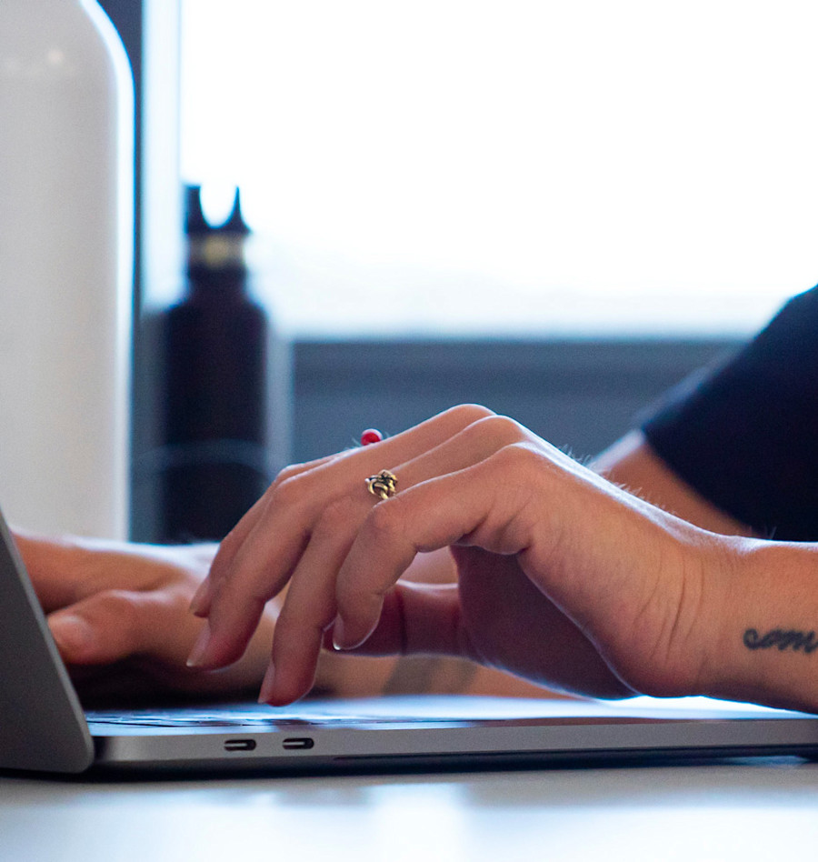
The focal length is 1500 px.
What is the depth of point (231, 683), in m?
0.620
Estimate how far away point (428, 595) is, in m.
0.608
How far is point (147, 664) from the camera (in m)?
0.604
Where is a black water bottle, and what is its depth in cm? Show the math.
Pixel: (214, 385)
Endpoints: (209, 538), (236, 192)
Size in pixels = sqrt((236 - 209)^2 + (538 - 192)^2) = 347 px
Physical size ≈ 23.5 cm
Distance = focal length * physical size / size in pixels = 1500 * 23.5 / 347 = 101.6 cm
